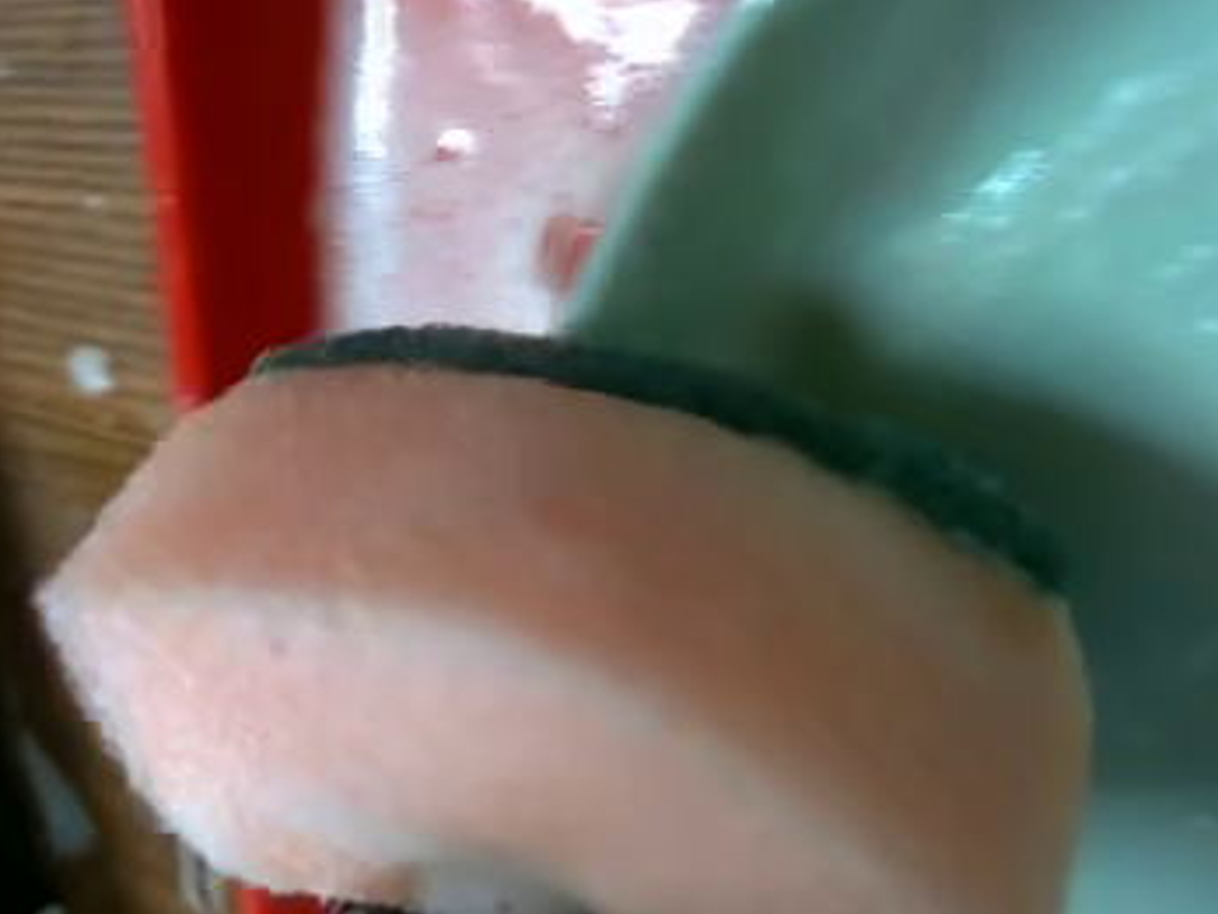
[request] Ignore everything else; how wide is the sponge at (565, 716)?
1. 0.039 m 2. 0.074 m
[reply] 1. 0.039 m
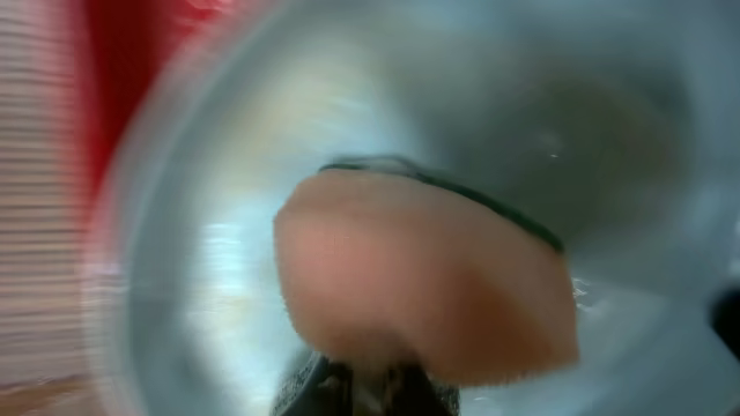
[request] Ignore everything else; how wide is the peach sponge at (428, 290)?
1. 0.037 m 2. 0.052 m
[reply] 1. 0.037 m
